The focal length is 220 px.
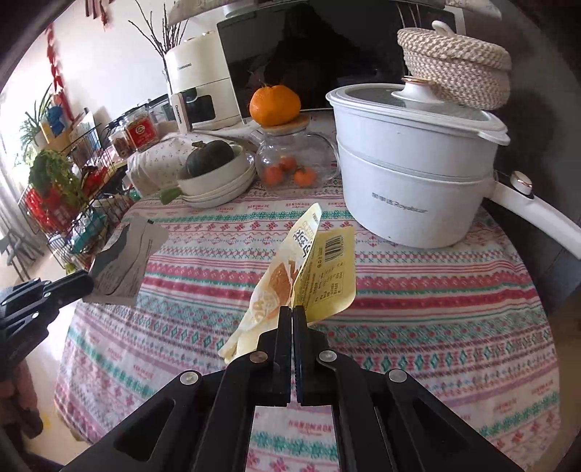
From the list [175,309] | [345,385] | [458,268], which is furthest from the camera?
[175,309]

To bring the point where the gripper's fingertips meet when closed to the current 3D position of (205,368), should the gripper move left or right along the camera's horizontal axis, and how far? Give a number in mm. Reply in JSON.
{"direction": "left", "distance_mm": 97}

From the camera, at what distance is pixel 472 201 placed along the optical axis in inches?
7.34

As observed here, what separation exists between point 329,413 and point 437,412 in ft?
0.508

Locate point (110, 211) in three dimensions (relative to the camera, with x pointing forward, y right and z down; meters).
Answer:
(0.507, -0.556, -0.133)

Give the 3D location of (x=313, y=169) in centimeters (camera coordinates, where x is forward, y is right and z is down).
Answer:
(36.7, 3.7, -15.0)

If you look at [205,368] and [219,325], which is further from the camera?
[219,325]

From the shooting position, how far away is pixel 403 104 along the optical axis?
0.605 ft

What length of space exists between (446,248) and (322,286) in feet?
0.734

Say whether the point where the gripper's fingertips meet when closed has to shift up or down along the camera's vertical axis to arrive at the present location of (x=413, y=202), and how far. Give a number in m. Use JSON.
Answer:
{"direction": "up", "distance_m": 0.092}

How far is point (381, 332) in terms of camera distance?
0.684 ft

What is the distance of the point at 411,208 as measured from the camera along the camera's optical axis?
21.2 centimetres

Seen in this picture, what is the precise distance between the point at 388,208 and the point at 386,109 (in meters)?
0.112

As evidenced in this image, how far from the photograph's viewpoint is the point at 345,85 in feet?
1.031

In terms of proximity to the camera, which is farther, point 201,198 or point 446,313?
point 201,198

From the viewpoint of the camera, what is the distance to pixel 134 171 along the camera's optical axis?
570 mm

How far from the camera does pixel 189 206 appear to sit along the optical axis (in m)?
0.435

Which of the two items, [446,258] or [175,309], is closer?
[446,258]

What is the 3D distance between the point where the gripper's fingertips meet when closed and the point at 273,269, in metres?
0.050

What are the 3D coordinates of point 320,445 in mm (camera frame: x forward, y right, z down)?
(146, 25, 170)

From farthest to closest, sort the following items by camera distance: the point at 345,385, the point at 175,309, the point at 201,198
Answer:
the point at 201,198 > the point at 175,309 > the point at 345,385

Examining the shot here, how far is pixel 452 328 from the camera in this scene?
0.188 metres

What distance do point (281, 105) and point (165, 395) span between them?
35.1 centimetres

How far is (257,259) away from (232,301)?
0.231 ft

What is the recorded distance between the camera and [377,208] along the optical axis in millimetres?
244

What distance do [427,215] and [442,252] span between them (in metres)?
0.080

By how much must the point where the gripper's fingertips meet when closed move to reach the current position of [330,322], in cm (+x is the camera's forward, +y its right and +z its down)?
(10.0, 4.0, 3.5)
